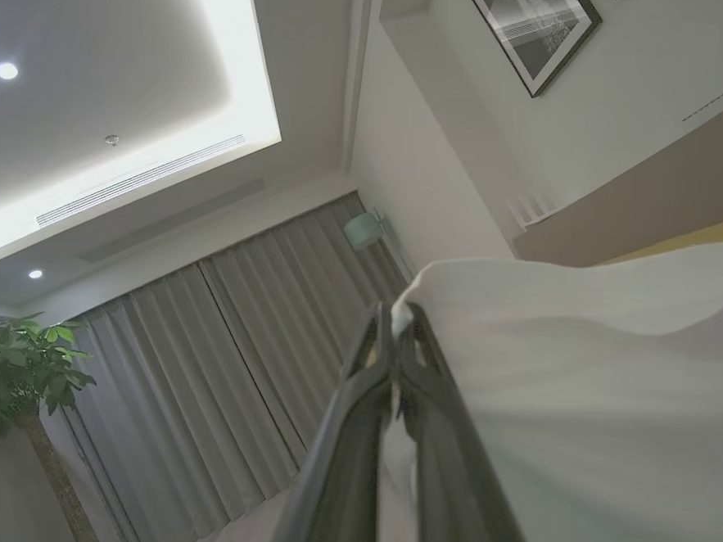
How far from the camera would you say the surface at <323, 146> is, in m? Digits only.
3.236
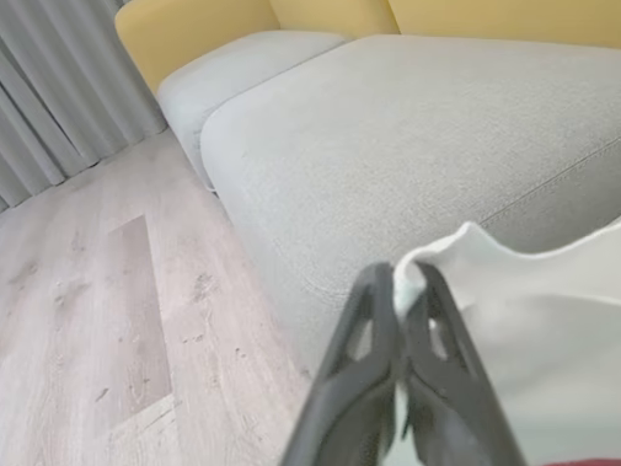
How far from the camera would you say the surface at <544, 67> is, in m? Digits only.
0.758
